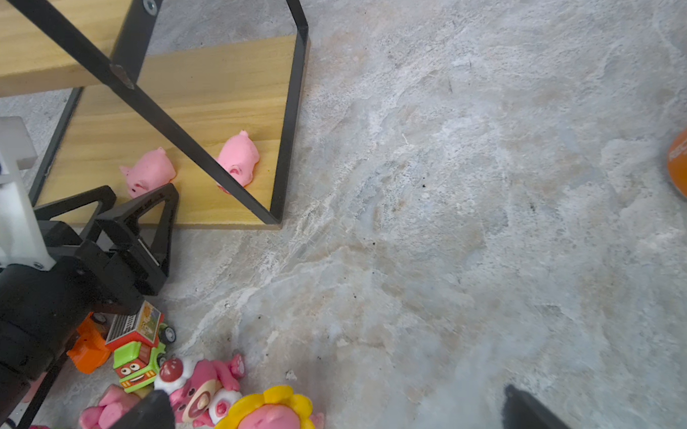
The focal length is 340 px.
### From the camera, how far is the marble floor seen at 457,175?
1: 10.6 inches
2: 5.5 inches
1

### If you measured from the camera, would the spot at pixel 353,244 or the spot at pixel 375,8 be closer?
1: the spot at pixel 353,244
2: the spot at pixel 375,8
1

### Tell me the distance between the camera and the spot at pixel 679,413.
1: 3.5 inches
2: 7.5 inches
2

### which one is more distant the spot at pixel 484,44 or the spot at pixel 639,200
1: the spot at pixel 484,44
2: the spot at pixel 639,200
1

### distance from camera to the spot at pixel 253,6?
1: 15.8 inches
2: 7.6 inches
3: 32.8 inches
1

